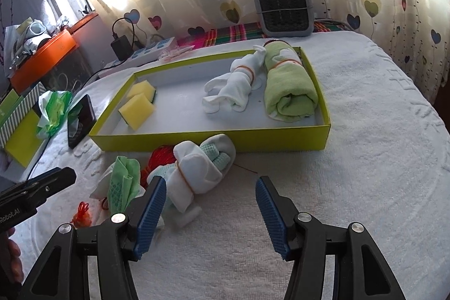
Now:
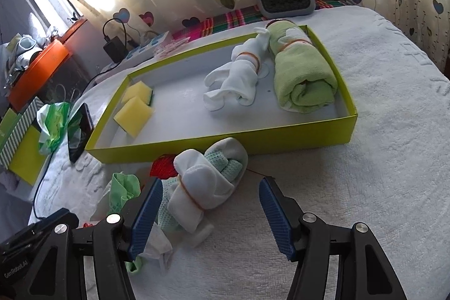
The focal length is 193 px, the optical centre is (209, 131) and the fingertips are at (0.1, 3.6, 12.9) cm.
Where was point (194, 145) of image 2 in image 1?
[191, 138]
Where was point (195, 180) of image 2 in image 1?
[190, 165]
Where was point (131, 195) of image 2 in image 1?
[131, 177]
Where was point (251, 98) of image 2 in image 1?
[243, 106]
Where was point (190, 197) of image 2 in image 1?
[185, 181]
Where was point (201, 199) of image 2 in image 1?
[194, 183]
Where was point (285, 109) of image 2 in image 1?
[271, 117]
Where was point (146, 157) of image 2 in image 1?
[146, 147]
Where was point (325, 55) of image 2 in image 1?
[312, 74]
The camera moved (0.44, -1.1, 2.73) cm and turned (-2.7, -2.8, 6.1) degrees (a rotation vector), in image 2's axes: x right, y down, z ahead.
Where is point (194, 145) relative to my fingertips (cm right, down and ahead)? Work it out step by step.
Same point in image 1: (191, 138)
Lens distortion: small
Corrected for the turn = (191, 138) rotated by (2.7, 2.8, -6.1) degrees = (201, 130)
Parallax in y = 130 − 145 = -15 px
Pixels from centre = 130 − 131 = -1 px
Depth = (focal length × move down − pixels from centre × move ahead) ÷ parallax = (193 × (-1.1) − (-1) × 2.73) ÷ (-15) = (-212.3 − (-2.73)) ÷ (-15) = -209.57 ÷ (-15) = 14.0 cm
Right of the camera = (x − centre x) × depth ÷ focal length = (194 − 209) × 14.0 ÷ 193 = -1.1 cm
Down from the camera = (y − centre y) × depth ÷ focal length = (145 − 131) × 14.0 ÷ 193 = 1.0 cm
From the fingertips = (right, down, depth) − fingertips = (-1.1, 1.0, 14.0) − (0.1, 3.6, 12.9) = (-1.2, -2.6, 1.1) cm
Is that point where the fingertips would close? no
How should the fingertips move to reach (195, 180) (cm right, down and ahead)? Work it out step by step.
Same point in image 1: (190, 165)
Lens distortion: small
Corrected for the turn = (190, 165) rotated by (2.7, 2.8, -6.1) degrees = (203, 157)
Parallax in y = 157 − 180 = -23 px
Pixels from centre = 157 − 131 = 26 px
Depth = (focal length × move down − pixels from centre × move ahead) ÷ parallax = (193 × (-1.1) − 26 × 2.73) ÷ (-23) = (-212.3 − 70.98) ÷ (-23) = -283.28 ÷ (-23) = 12.3 cm
Right of the camera = (x − centre x) × depth ÷ focal length = (195 − 209) × 12.3 ÷ 193 = -0.9 cm
Down from the camera = (y − centre y) × depth ÷ focal length = (180 − 131) × 12.3 ÷ 193 = 3.1 cm
From the fingertips = (right, down, depth) − fingertips = (-0.9, 3.1, 12.3) − (0.1, 3.6, 12.9) = (-1.0, -0.5, -0.6) cm
Is that point where the fingertips would close? yes
